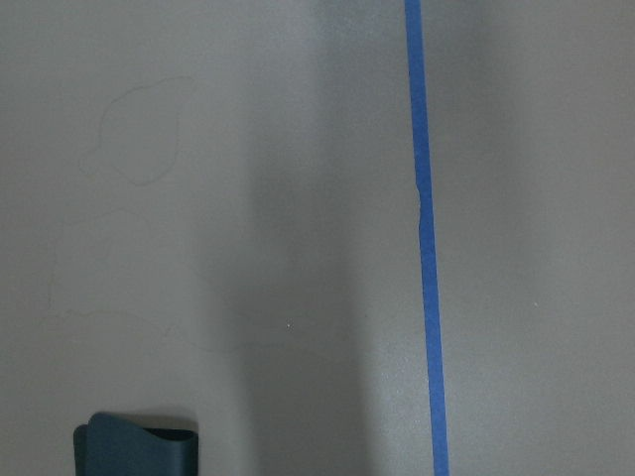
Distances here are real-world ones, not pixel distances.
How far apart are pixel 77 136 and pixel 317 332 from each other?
0.228 metres

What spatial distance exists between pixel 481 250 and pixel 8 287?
354 mm

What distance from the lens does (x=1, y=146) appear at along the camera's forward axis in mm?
348

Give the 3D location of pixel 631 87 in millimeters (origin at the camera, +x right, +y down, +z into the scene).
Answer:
(194, -92, 281)

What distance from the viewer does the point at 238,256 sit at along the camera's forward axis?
32.5 centimetres

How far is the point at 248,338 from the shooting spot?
0.328 m

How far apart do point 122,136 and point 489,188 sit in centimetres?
25.9

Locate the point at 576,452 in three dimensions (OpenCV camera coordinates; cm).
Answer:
(17.0, 14.2, 29.8)

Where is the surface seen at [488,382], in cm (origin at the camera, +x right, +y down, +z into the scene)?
(11.4, 9.7, 30.4)

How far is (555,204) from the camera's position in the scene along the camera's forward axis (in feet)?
0.958

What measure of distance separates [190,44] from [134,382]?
0.250m

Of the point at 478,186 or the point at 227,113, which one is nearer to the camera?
the point at 478,186

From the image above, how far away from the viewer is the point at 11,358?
1.175 feet

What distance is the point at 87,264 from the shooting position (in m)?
0.343

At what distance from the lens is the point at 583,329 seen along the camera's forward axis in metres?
0.294

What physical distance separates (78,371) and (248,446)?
14.3 centimetres

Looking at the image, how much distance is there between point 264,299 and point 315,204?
77 millimetres

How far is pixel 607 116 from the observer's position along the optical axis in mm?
284

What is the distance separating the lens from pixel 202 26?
0.319 m
